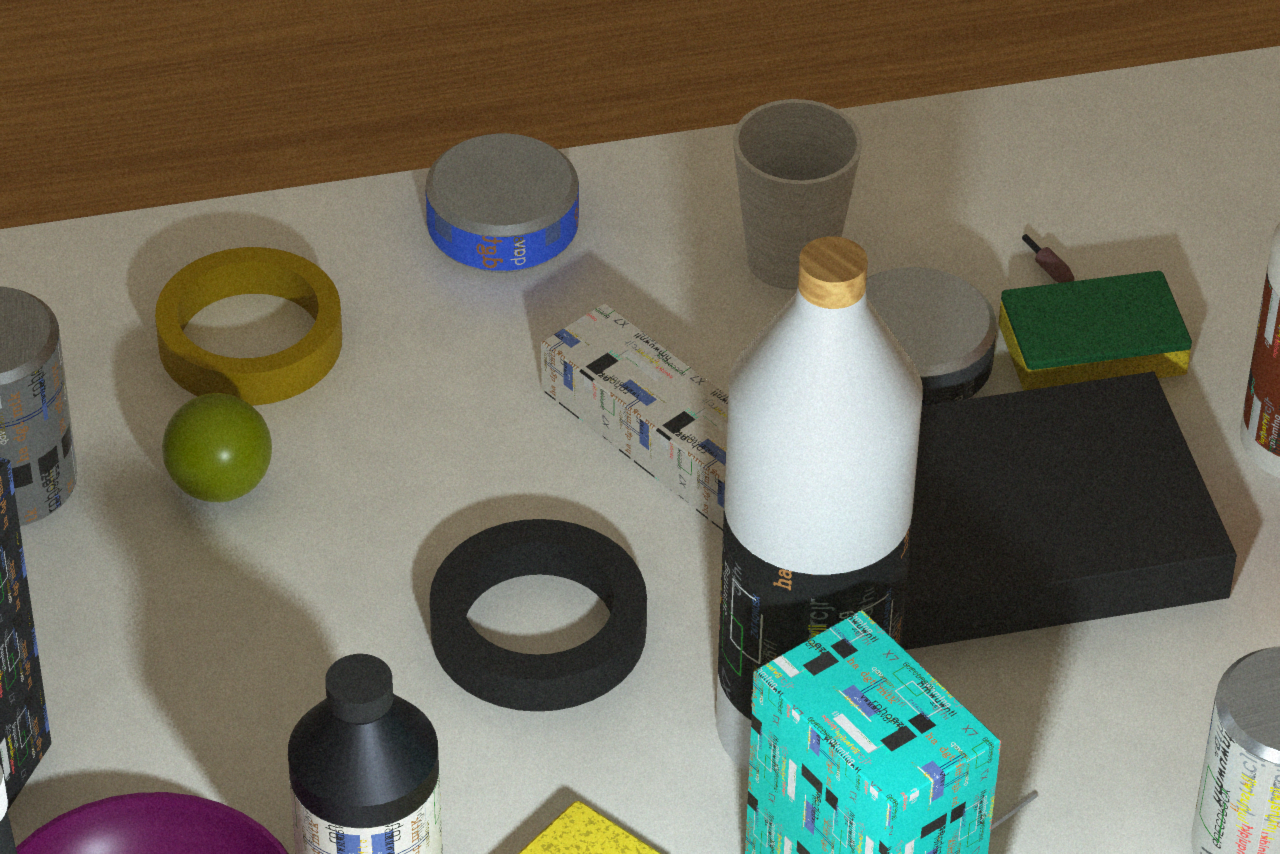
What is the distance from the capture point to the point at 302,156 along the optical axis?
124.73 inches

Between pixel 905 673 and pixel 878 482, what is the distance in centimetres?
8.8

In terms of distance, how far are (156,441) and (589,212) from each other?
0.292 meters

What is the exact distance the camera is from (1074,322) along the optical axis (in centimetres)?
210.9

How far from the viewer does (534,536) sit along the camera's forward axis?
6.545 feet

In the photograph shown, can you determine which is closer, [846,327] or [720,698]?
[846,327]

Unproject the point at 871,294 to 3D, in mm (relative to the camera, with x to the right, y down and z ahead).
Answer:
(125, -71, 2109)

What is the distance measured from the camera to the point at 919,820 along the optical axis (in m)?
1.717

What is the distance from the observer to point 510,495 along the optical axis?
204.9 centimetres

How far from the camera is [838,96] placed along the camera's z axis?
322.8cm

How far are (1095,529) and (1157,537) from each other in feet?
0.103

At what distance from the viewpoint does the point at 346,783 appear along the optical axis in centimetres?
175.8

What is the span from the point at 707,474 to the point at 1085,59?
4.386 feet

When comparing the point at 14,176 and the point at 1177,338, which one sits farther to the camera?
the point at 14,176

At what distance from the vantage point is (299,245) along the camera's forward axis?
2.184m

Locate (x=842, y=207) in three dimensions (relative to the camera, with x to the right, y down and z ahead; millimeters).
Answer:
(110, -119, 2127)

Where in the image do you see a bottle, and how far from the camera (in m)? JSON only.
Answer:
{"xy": [814, 478], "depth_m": 1.756}

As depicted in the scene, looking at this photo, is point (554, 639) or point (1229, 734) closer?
point (1229, 734)
